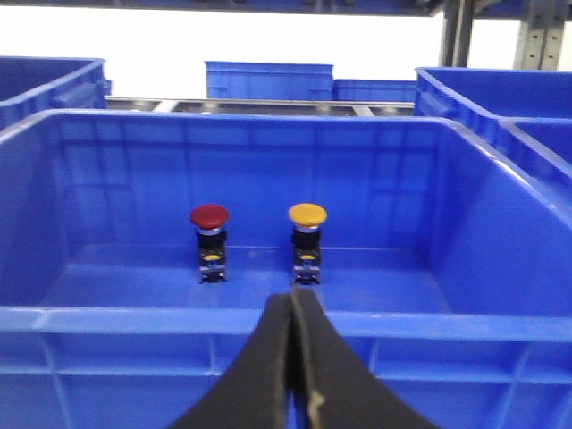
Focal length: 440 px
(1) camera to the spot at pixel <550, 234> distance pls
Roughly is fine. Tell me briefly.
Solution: The spot at pixel <550, 234> sits 28 centimeters from the camera.
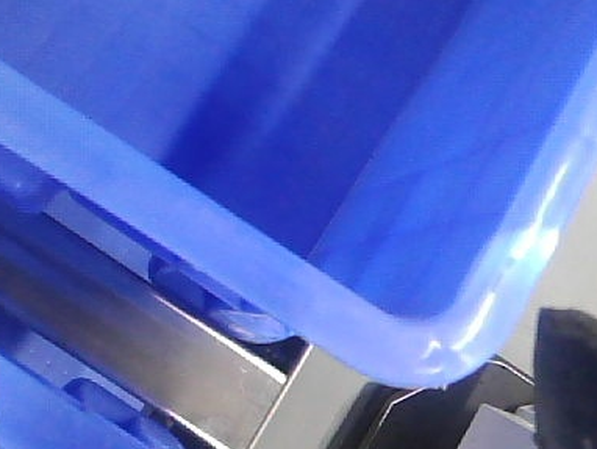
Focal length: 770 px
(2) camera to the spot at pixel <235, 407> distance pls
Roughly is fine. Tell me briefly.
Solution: The spot at pixel <235, 407> sits 31 centimeters from the camera.
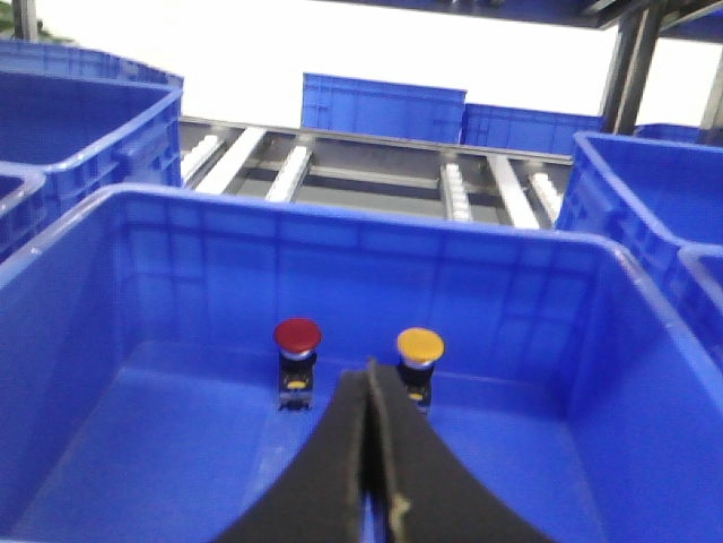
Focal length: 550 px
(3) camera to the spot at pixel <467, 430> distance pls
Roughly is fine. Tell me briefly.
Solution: The spot at pixel <467, 430> sits 46 centimeters from the camera.
